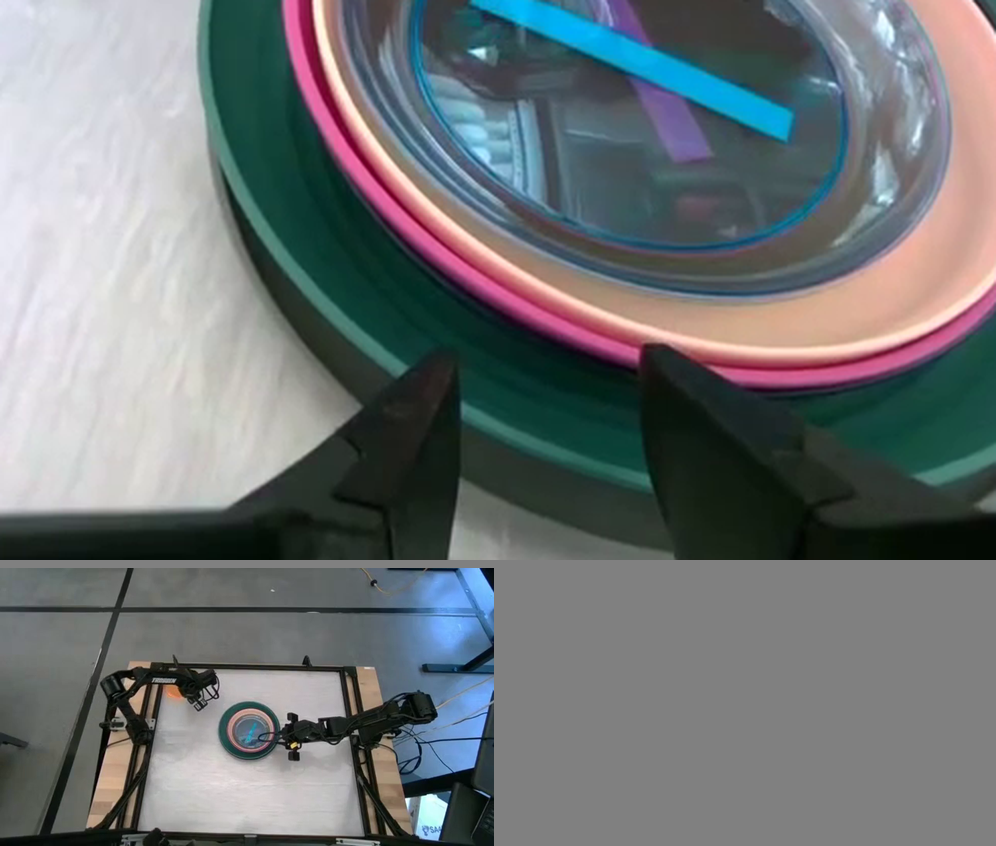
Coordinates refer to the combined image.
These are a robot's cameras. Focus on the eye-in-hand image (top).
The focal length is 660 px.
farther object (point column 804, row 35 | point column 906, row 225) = point column 804, row 35
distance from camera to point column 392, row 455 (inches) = 3
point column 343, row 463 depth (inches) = 3
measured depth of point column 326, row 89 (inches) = 6
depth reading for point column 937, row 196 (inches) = 6
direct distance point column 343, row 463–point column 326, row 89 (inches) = 4
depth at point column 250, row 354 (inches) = 7
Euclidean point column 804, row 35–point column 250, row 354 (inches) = 7
